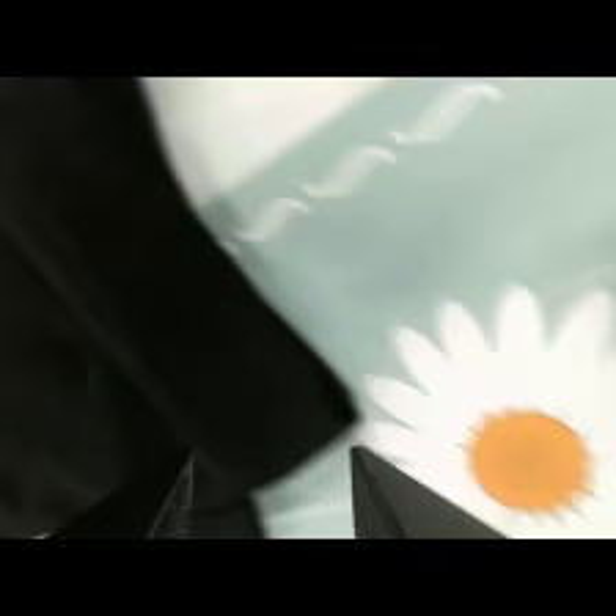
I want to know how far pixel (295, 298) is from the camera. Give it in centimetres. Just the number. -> 24.8
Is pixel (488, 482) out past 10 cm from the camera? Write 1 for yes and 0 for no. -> 1
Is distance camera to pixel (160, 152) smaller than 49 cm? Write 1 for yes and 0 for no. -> 1
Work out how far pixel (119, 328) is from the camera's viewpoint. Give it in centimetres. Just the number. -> 30.9
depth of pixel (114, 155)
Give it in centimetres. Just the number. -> 27.3
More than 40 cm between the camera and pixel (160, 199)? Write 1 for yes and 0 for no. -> 0
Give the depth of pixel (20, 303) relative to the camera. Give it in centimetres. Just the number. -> 34.0
